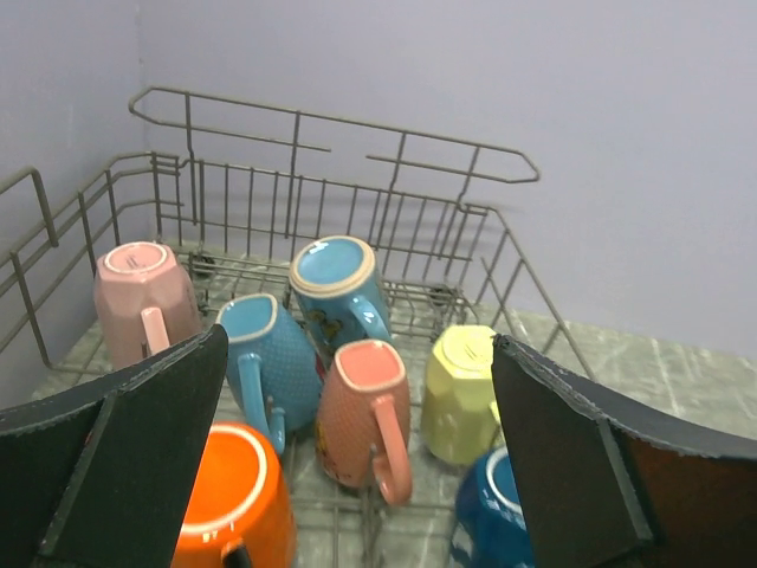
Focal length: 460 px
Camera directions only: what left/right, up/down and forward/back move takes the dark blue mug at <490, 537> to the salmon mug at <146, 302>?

25.3 centimetres left, 13.6 centimetres up, 9.7 centimetres forward

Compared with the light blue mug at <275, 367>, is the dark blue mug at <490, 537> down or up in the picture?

down

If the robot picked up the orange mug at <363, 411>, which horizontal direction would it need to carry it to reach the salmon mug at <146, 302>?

left

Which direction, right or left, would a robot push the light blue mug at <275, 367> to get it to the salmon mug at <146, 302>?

left

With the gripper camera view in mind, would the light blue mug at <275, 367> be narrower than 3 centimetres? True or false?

false

